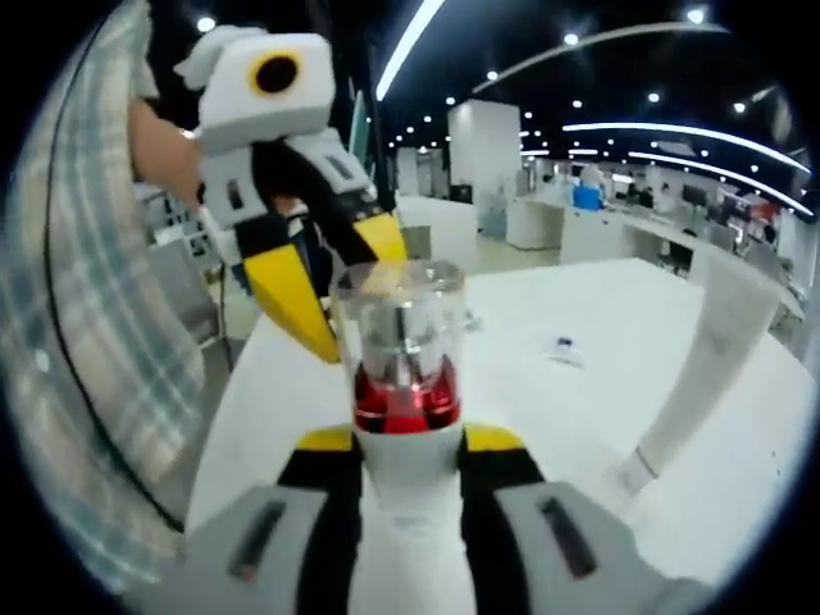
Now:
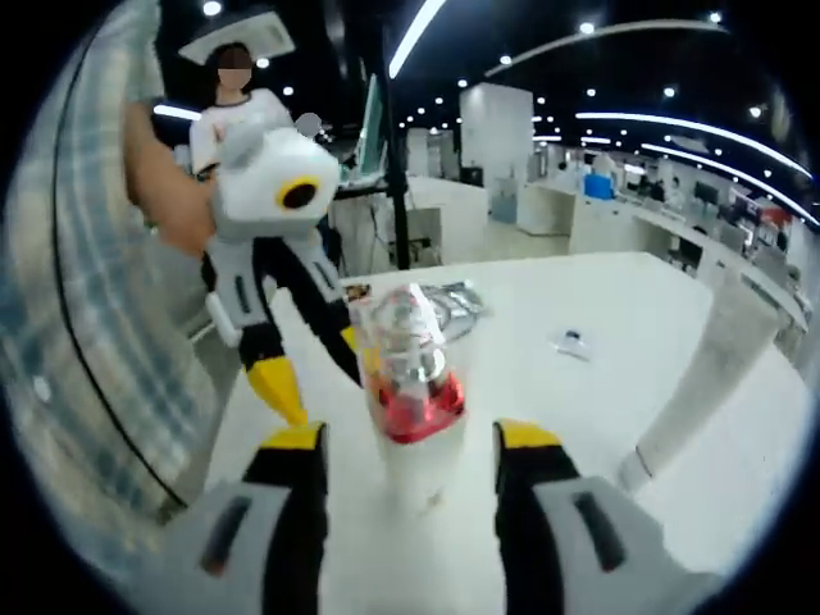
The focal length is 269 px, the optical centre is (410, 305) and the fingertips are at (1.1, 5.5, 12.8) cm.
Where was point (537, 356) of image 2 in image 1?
[529, 365]
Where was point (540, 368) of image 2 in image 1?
[532, 376]
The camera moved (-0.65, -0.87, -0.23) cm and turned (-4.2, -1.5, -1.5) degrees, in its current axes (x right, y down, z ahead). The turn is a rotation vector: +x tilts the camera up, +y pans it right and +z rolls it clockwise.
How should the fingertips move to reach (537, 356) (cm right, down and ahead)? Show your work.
Same point in image 1: (529, 365)
Lens distortion: small
With the camera's turn undone = (529, 365) rotated by (4.2, 1.5, 1.5) degrees = (534, 348)
Disparity in y = 348 - 356 = -8 px, too small to triangulate
Depth ~ 29.9 cm
Right of the camera ~ 15.5 cm
Down from the camera ~ 6.3 cm
From the fingertips = (right, down, depth) - fingertips = (15.5, 6.3, 29.9) - (1.1, 5.5, 12.8) = (14.4, 0.8, 17.1) cm
Is that point where the fingertips would close? no
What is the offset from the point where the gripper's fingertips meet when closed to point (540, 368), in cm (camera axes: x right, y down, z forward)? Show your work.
Same point in image 1: (532, 376)
Lens distortion: small
With the camera's turn undone = (532, 376) rotated by (4.2, 1.5, 1.5) degrees = (537, 359)
Disparity in y = 359 - 368 = -9 px, too small to triangulate
Depth ~ 28.1 cm
Right of the camera ~ 15.1 cm
Down from the camera ~ 7.3 cm
From the fingertips = (right, down, depth) - fingertips = (15.1, 7.3, 28.1) - (1.1, 5.5, 12.8) = (14.0, 1.8, 15.3) cm
Is that point where the fingertips would close? no
